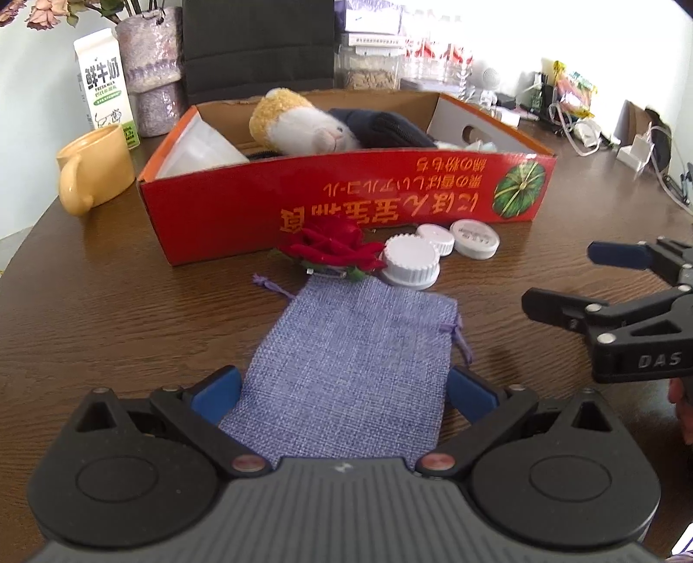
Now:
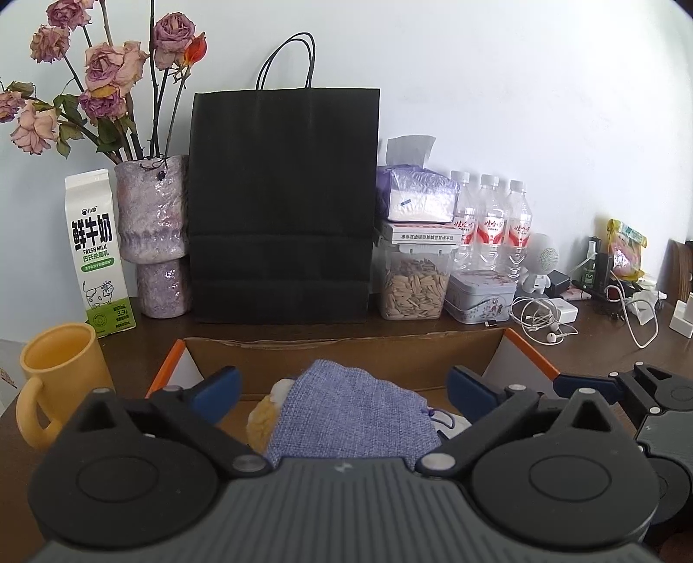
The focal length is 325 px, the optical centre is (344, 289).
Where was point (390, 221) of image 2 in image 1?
[346, 32]
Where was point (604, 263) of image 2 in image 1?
[550, 93]
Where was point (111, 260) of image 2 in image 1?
[119, 92]
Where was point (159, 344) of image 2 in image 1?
hidden
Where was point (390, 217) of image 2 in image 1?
[346, 29]
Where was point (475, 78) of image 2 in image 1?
out of view
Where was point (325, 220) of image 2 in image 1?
[295, 35]
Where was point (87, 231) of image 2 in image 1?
[98, 73]
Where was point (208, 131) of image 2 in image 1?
out of view
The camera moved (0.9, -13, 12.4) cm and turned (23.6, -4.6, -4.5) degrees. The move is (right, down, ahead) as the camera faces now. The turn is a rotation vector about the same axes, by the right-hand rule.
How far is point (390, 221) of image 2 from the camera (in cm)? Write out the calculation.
In image 1: (346, 32)
Lens distortion: too large to triangulate
Depth ≈ 40.5 cm
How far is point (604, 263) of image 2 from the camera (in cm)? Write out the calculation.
In image 1: (550, 93)
Lens distortion: too large to triangulate
Depth ≈ 55.9 cm
